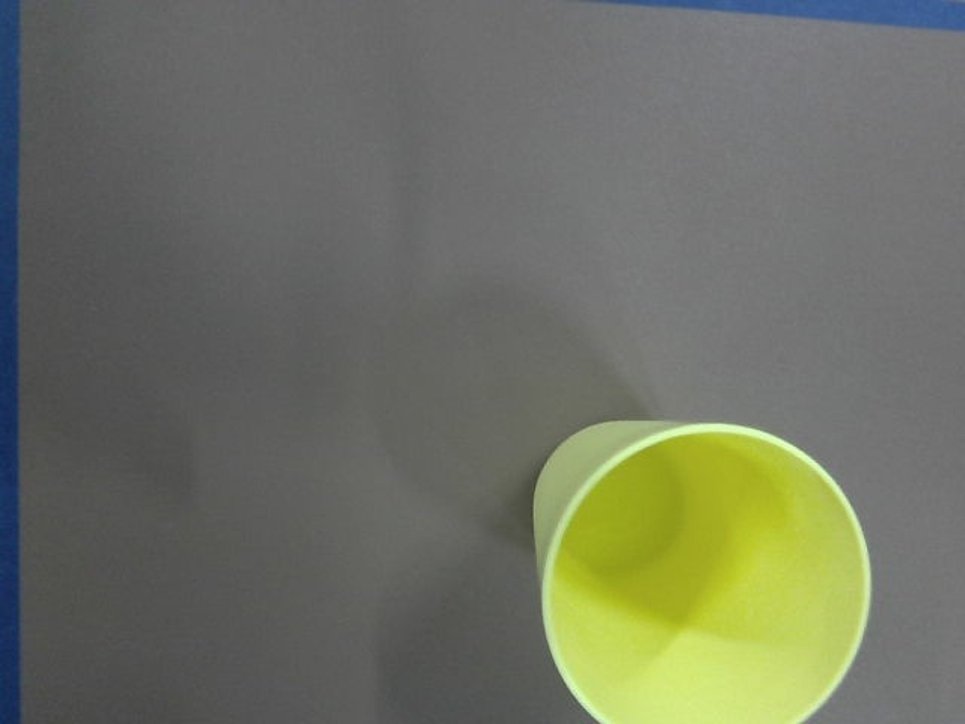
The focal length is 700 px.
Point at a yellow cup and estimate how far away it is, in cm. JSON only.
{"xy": [701, 554], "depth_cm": 21.7}
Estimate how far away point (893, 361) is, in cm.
23.9
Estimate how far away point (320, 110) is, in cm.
22.1
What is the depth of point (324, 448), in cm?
22.7
